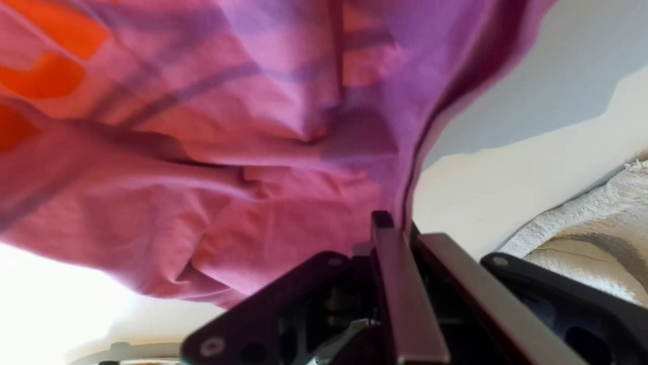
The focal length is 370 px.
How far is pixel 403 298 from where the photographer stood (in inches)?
3.64

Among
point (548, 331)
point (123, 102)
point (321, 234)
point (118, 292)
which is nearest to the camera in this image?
point (548, 331)

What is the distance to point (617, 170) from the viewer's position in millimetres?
256

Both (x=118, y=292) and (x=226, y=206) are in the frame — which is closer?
(x=226, y=206)

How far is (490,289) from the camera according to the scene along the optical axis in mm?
98

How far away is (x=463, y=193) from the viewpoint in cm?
25.1

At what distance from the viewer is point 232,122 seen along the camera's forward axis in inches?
7.42

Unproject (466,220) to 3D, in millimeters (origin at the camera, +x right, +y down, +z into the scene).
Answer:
(104, 27, 276)

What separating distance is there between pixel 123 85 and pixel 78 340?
0.274 m

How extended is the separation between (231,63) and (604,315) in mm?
163

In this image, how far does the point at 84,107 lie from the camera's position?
17.9 cm

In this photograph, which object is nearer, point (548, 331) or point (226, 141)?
point (548, 331)

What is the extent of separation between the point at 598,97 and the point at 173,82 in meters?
0.219

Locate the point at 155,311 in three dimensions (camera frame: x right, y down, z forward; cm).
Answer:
(-14.3, 10.7, 31.2)

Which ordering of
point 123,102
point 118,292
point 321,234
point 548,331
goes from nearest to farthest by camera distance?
point 548,331
point 123,102
point 321,234
point 118,292

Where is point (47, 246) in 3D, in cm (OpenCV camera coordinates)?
(-14.2, 3.2, 19.0)

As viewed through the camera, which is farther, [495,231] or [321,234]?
[495,231]

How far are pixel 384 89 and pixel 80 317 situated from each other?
0.301 metres

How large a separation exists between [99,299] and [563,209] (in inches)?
14.12

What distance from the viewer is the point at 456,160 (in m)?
0.223

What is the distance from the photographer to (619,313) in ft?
0.317

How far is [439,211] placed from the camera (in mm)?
262
